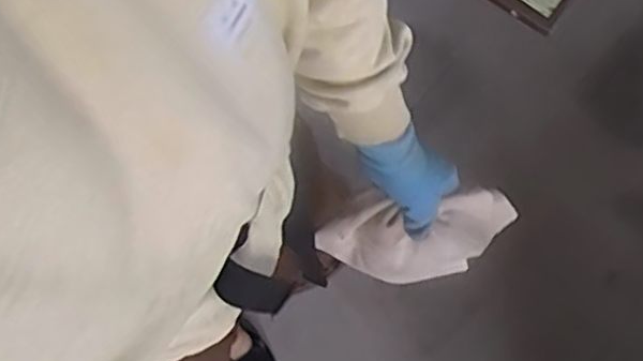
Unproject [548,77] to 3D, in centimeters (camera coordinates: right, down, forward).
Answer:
(53.3, -24.2, 160.8)

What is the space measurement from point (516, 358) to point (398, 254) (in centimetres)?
91.1

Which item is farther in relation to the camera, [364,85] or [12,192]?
[364,85]

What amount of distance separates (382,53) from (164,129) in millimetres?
287

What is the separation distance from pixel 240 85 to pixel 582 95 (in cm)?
144.8

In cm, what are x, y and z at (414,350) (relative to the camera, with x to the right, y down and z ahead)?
(20.2, 37.1, 150.4)

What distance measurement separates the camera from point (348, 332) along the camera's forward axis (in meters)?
1.515

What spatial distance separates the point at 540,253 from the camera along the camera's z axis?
1.530 m

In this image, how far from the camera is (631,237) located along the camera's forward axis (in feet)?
4.931

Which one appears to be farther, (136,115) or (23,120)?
(136,115)

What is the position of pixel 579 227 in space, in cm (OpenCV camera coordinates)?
(57.6, 10.5, 153.2)

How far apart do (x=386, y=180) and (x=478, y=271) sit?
0.969 meters

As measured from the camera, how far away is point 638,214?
151.8 cm

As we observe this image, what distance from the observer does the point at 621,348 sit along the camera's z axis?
1.449m

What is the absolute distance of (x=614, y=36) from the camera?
1658 mm

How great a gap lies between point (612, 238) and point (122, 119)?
1437 mm

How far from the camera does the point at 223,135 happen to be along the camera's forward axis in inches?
12.52

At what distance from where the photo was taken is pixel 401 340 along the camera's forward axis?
4.964ft

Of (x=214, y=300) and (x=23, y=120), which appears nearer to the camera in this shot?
(x=23, y=120)

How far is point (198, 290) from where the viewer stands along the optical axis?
41.3cm

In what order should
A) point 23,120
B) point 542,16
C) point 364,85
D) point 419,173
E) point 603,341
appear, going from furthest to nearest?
point 603,341
point 542,16
point 419,173
point 364,85
point 23,120

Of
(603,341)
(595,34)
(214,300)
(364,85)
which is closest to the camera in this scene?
(214,300)
